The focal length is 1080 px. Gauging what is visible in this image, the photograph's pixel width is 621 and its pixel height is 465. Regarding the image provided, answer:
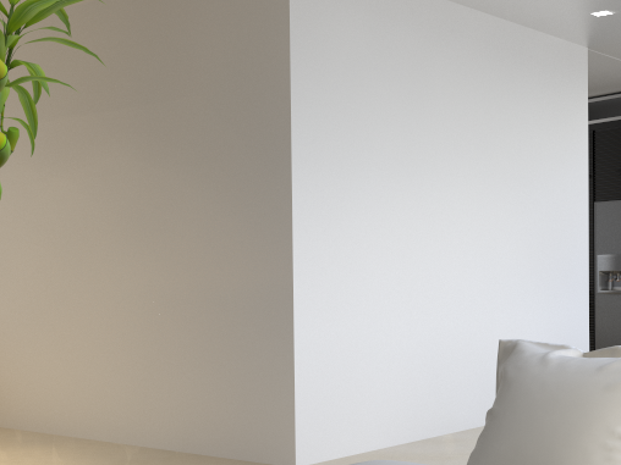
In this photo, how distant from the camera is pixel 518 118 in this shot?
8162 millimetres

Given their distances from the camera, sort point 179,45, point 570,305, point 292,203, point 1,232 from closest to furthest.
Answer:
point 292,203, point 179,45, point 1,232, point 570,305

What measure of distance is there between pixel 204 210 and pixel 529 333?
2997mm

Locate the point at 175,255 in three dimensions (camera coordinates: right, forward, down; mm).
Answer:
(-831, 6635, 143)

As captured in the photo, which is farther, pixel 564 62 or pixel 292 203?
pixel 564 62

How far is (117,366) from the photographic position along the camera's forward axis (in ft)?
22.8

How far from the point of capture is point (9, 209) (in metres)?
7.70

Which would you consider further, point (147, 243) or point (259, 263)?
point (147, 243)

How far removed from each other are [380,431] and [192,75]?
246cm

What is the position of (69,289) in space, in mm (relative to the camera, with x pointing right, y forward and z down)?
(-1638, 7265, 388)

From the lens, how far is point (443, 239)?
730 centimetres

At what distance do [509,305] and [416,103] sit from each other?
1.80 m

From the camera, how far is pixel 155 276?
674 centimetres

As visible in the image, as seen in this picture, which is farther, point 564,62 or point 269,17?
point 564,62

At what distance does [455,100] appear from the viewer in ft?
24.5

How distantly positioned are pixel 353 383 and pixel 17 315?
2.64m

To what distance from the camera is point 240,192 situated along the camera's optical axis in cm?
631

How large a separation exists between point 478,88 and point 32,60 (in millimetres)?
3111

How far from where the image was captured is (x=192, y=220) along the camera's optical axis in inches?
258

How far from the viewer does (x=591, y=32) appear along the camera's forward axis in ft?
28.0

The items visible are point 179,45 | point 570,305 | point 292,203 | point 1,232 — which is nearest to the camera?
point 292,203

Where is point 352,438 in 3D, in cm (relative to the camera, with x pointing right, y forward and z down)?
(25, 643, 123)

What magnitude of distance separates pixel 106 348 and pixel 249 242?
1430 millimetres
